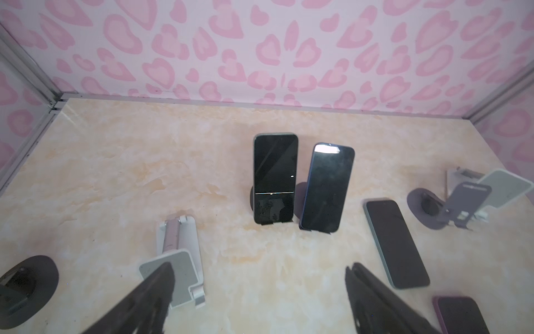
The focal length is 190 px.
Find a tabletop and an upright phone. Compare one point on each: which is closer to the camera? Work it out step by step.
Tabletop: pixel (115, 173), depth ~ 37.9 cm
Upright phone: pixel (276, 179), depth ~ 30.1 cm
Depths: 30.1 < 37.9
Closer: upright phone
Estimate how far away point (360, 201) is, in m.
0.394
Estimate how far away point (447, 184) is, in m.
0.430
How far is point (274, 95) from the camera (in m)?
0.518
